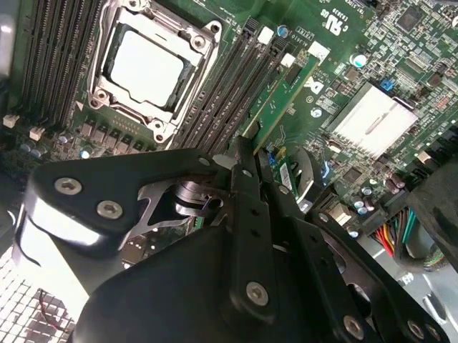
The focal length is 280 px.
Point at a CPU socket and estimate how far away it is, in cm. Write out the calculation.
Pixel: (153, 61)
Edge pixels: (94, 53), (201, 85)
Apparent size = sqrt((201 - 94)**2 + (85 - 53)**2) = 112 px
Physical size ~ 7.7 cm
Distance = focal length * physical size / apparent size = 280 * 7.7 / 112 = 19.2 cm
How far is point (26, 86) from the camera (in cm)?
21.5
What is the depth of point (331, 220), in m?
0.126
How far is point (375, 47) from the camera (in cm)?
18.5
